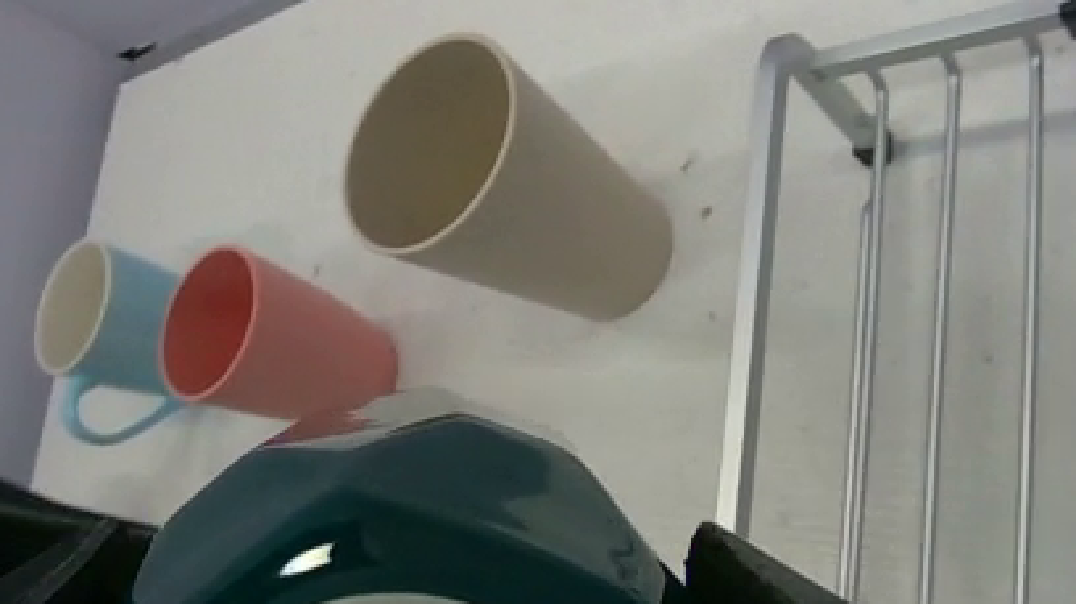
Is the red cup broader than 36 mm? Yes
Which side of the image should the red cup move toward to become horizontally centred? Right
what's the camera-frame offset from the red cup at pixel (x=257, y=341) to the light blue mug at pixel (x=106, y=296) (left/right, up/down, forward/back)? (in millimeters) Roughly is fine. 100 mm left, 30 mm up and 105 mm forward
